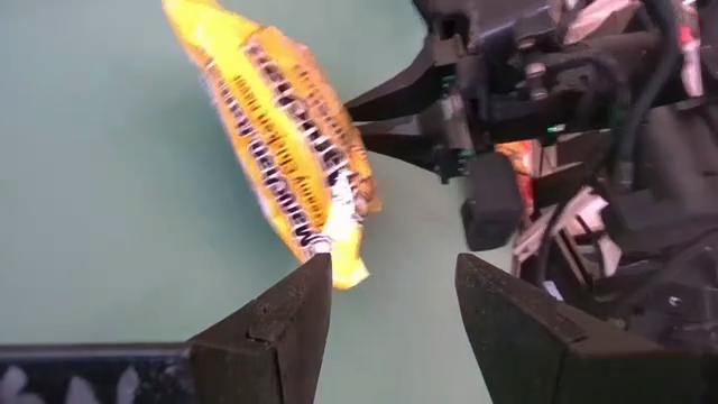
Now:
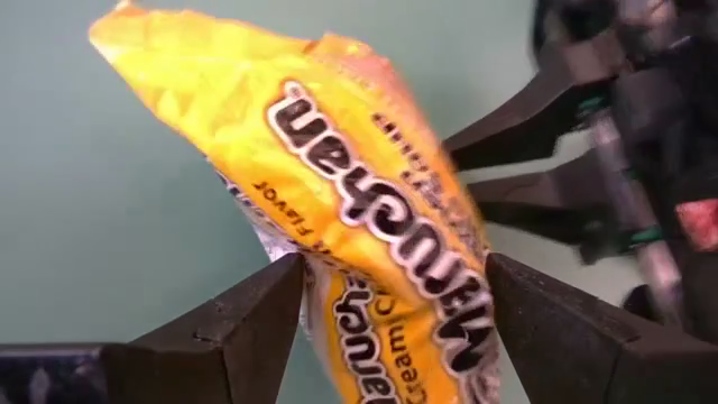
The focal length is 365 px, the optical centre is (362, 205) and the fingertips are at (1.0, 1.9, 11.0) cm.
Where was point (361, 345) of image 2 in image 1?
[287, 198]
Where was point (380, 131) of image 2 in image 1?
[297, 73]
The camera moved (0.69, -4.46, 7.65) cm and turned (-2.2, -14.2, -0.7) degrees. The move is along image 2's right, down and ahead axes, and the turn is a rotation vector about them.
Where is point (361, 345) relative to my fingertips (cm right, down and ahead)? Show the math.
Match in image 1: (287, 198)
Lens distortion: small
With the camera's turn undone = (287, 198) rotated by (2.2, 14.2, 0.7) degrees = (379, 184)
Disparity in y = 184 − 345 = -161 px
Pixels from centre = 184 − 205 = -21 px
Depth = (focal length × move down − pixels from centre × move ahead) ÷ disparity = (365 × (-4.46) − (-21) × 7.65) ÷ (-161) = (-1627.9 − (-160.65)) ÷ (-161) = -1467.25 ÷ (-161) = 9.1 cm
Right of the camera = (x − centre x) × depth ÷ focal length = (361 − 362) × 9.1 ÷ 365 = 0.0 cm
Down from the camera = (y − centre y) × depth ÷ focal length = (345 − 205) × 9.1 ÷ 365 = 3.5 cm
From the fingertips = (right, down, depth) − fingertips = (0.0, 3.5, 9.1) − (1.0, 1.9, 11.0) = (-1.0, 1.6, -1.9) cm
If I closed now, would that point be between the fingertips? yes
